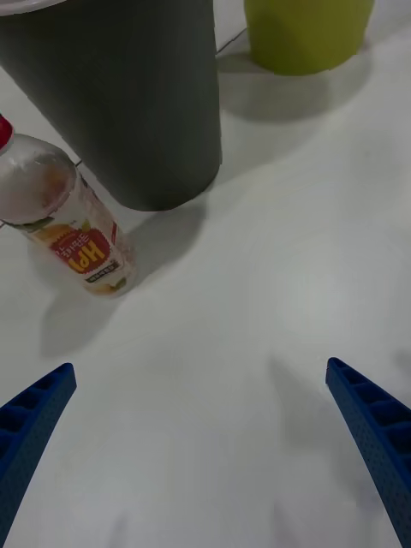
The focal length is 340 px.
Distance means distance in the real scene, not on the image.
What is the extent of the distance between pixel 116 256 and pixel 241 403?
17.4 cm

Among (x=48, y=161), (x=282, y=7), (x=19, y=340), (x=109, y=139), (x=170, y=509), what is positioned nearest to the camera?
(x=48, y=161)

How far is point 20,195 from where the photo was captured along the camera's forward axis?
0.224m

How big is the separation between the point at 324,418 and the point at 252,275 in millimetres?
144

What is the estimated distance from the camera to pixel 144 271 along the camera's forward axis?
1.209ft

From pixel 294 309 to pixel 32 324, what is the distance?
10.98 inches

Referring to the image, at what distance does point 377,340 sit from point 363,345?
13mm

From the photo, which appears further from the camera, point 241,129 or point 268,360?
point 241,129

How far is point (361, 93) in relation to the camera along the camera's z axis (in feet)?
1.382

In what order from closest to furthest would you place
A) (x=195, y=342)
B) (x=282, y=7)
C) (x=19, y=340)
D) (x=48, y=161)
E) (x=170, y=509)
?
(x=48, y=161)
(x=170, y=509)
(x=195, y=342)
(x=19, y=340)
(x=282, y=7)

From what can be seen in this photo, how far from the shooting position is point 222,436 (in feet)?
0.922

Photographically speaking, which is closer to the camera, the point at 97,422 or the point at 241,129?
the point at 97,422

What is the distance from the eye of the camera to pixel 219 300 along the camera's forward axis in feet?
1.100

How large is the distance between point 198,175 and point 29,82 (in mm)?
178

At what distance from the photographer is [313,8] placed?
38.1cm

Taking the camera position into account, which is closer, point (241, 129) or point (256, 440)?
point (256, 440)

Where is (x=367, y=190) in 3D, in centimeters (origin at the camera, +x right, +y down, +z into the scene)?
(17.5, -9.1, 35.7)

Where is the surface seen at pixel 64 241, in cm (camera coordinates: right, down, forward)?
(-11.0, -2.7, 26.5)

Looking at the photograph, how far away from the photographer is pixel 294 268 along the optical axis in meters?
0.334

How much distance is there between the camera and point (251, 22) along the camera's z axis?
442 mm

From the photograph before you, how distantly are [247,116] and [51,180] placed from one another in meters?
0.303

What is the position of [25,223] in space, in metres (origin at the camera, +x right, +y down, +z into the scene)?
(-0.128, -0.037, 0.239)

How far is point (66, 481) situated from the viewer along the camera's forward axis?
0.953 feet
